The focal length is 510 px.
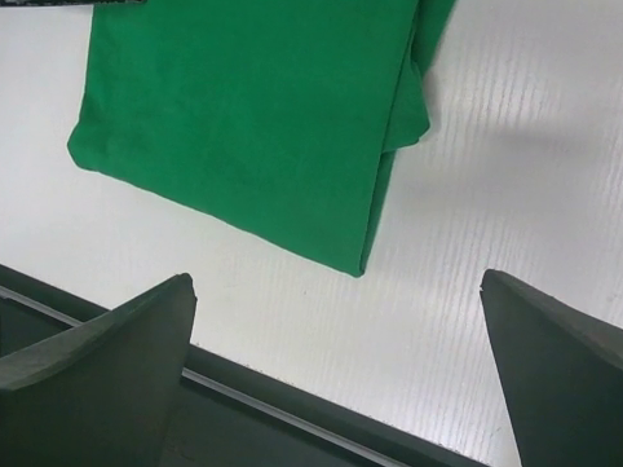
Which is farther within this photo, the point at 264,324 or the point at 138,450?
the point at 264,324

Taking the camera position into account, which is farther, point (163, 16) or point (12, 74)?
point (12, 74)

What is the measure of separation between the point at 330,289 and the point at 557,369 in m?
0.233

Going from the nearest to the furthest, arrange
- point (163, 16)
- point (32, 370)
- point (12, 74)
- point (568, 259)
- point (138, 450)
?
point (32, 370) < point (138, 450) < point (568, 259) < point (163, 16) < point (12, 74)

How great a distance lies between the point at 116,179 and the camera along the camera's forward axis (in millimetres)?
388

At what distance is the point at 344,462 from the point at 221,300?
140mm

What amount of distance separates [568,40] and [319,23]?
0.132 meters

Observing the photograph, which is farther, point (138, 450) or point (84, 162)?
point (84, 162)

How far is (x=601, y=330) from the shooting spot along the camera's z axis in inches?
3.69

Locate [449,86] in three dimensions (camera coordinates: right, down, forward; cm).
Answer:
(7.5, -8.0, 26.8)

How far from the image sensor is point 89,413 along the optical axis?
92mm

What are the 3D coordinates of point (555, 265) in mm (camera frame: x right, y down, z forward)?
(132, 17, 265)

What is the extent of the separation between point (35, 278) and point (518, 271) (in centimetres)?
40.0

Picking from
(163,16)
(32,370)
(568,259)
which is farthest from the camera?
(163,16)

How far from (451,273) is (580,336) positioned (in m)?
0.202

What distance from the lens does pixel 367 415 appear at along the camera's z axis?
33.4 cm

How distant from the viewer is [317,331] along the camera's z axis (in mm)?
338

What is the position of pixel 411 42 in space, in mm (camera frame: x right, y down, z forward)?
(52, -100, 258)

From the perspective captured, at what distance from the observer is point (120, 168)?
36.1 cm

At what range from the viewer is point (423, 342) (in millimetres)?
307

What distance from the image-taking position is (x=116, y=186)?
0.389m

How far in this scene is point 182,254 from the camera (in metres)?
0.375

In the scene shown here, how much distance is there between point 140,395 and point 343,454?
266 mm
